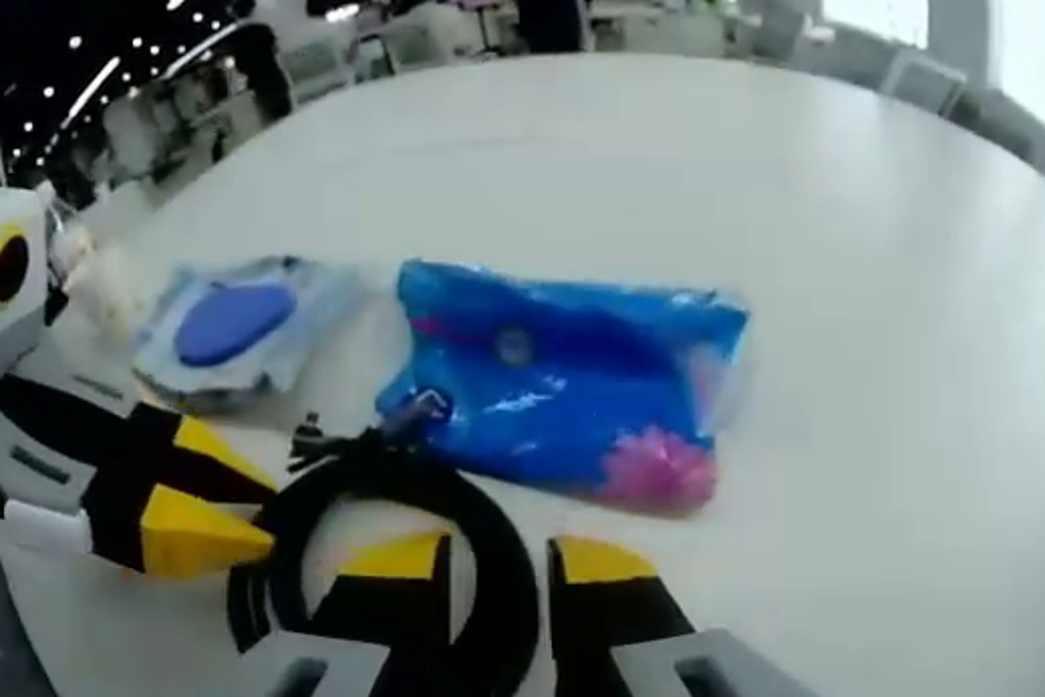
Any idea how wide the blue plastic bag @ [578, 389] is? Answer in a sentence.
The blue plastic bag @ [578, 389] measures 2.9 inches across.
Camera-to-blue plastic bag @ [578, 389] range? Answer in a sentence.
The camera sees the blue plastic bag @ [578, 389] at a depth of 6.1 inches.
